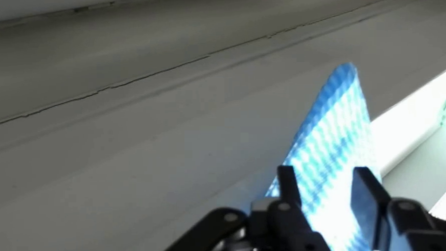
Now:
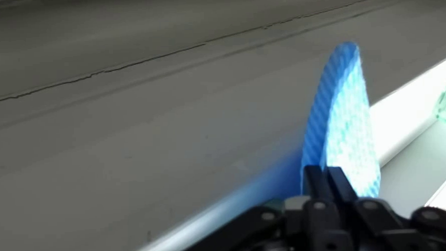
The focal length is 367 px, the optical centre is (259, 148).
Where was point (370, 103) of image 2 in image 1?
[371, 120]
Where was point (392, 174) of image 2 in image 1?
[395, 182]
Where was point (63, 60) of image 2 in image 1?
[71, 77]
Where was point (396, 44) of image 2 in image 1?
[400, 52]
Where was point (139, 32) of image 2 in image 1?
[145, 47]
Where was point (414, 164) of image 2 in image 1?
[417, 171]
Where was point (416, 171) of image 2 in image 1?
[419, 179]
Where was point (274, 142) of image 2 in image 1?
[275, 161]
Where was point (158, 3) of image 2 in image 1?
[163, 16]
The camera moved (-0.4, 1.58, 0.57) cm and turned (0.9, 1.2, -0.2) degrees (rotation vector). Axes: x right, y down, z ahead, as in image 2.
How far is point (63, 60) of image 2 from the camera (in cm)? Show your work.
In image 1: (71, 77)
Lens distortion: small
Corrected for the turn = (71, 77) rotated by (-0.9, -1.2, 0.2) degrees = (62, 82)
Disparity in y = 82 - 60 = 22 px
Pixels from centre = 82 - 148 = -66 px
Depth = (focal length × move down - pixels from centre × move ahead) / disparity = (367 × 1.58 - (-66) × 0.57) / 22 = (579.86 - (-37.62)) / 22 = 617.48 / 22 = 28.1 cm
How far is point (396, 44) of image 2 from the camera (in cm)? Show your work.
In image 1: (400, 52)
Lens distortion: small
Corrected for the turn = (400, 52) rotated by (-0.9, -1.2, 0.2) degrees = (391, 59)
Disparity in y = 59 - 44 = 15 px
Pixels from centre = 59 - 148 = -89 px
Depth = (focal length × move down - pixels from centre × move ahead) / disparity = (367 × 1.58 - (-89) × 0.57) / 15 = (579.86 - (-50.73)) / 15 = 630.59 / 15 = 42.0 cm
